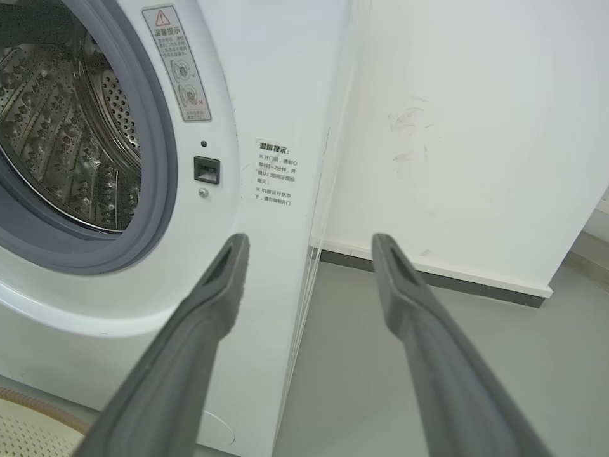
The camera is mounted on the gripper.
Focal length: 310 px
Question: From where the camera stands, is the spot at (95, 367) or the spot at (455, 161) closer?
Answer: The spot at (95, 367).

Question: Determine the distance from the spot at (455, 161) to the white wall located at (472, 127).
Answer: 8.8 cm.

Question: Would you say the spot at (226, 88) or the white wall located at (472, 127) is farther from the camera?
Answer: The white wall located at (472, 127).

